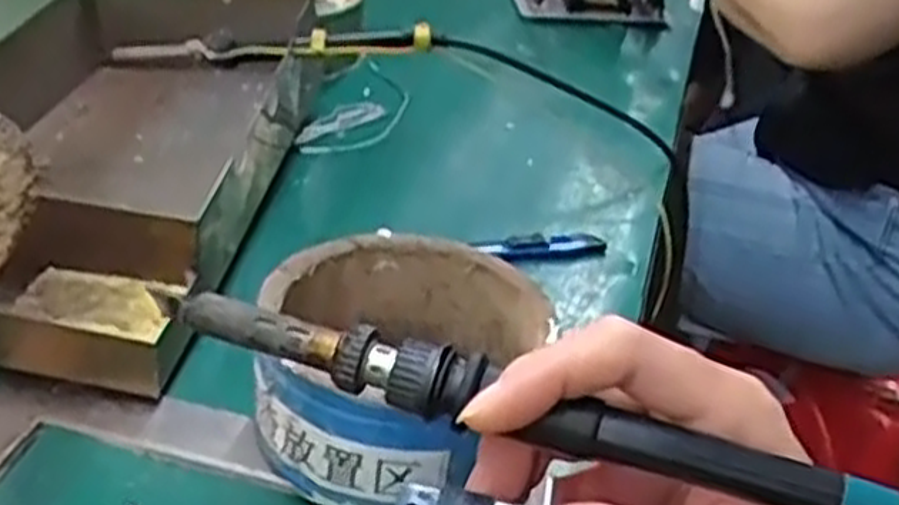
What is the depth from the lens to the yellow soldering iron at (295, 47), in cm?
60.7
